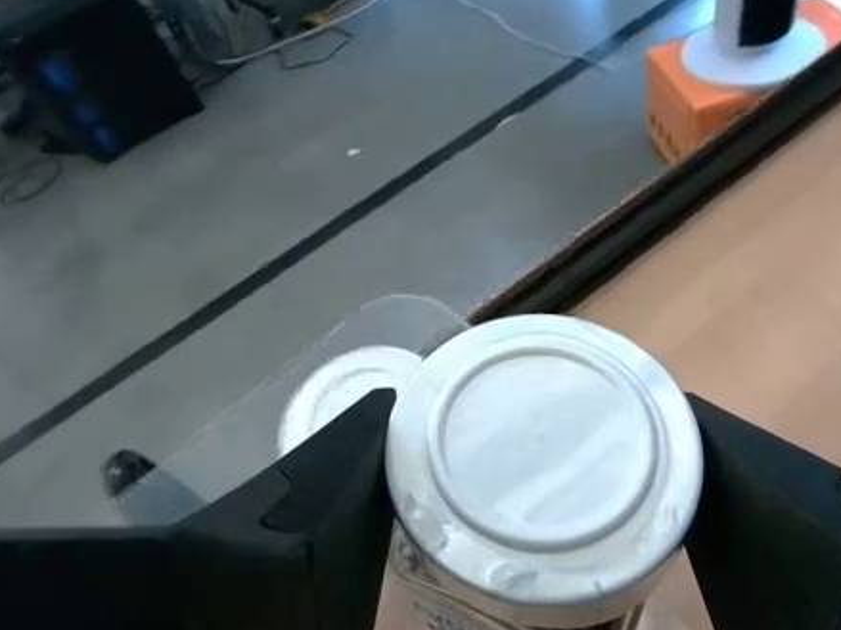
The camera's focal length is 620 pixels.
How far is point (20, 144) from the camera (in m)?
2.73
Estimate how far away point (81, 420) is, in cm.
154.7
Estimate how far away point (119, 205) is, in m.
2.18
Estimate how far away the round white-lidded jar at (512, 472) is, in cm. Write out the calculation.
Real size ≈ 4.2 cm
Opposite edges: (387, 472), (702, 472)
Size in the image = 702 - 387 = 315 px
Distance = focal length × real size / size in the image = 620 × 4.2 / 315 = 8.3 cm
